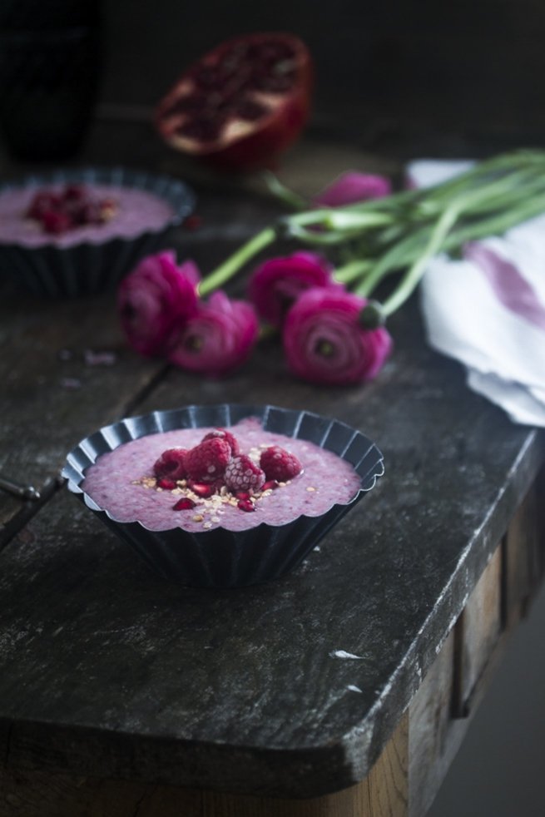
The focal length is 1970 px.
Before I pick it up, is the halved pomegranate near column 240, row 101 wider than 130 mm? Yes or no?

No.

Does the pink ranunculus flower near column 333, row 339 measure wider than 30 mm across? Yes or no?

Yes.

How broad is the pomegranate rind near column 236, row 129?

Approximately 90 mm.

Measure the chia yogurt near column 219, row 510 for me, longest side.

Approximately 99 mm.

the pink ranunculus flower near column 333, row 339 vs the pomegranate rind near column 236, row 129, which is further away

The pomegranate rind.

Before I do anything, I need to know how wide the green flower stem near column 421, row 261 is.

Approximately 5 mm.

